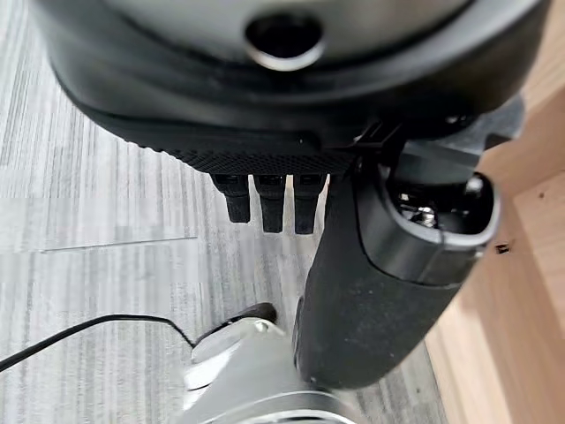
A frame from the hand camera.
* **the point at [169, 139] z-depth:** 63 mm
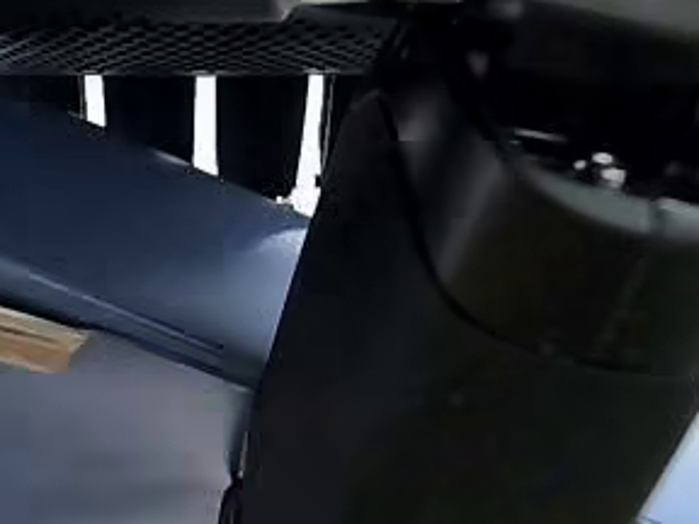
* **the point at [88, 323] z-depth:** 79 mm
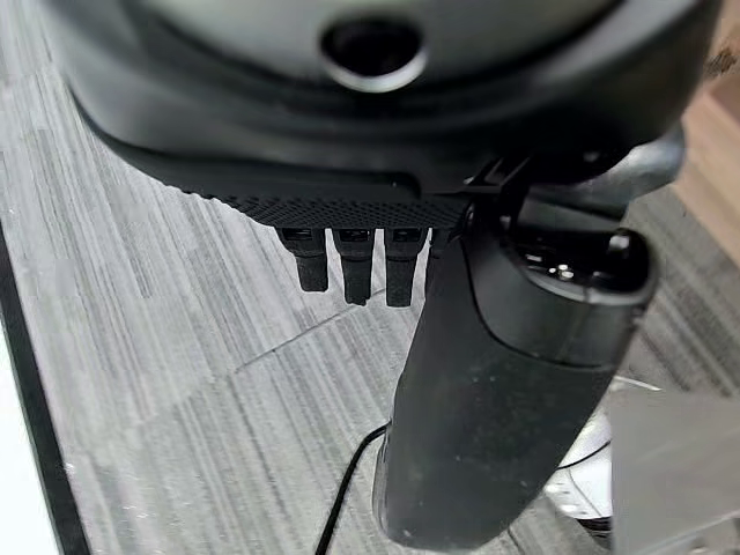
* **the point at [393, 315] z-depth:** 631 mm
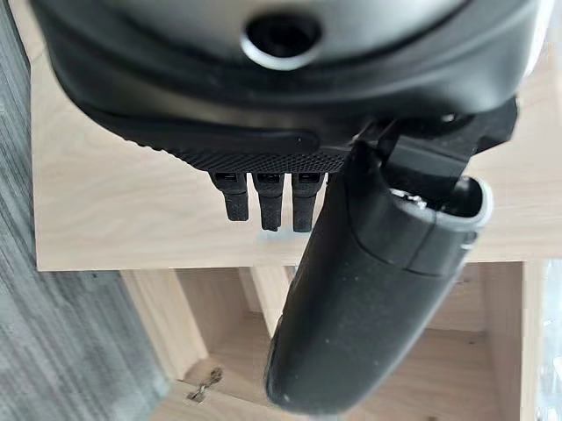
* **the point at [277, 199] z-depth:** 164 mm
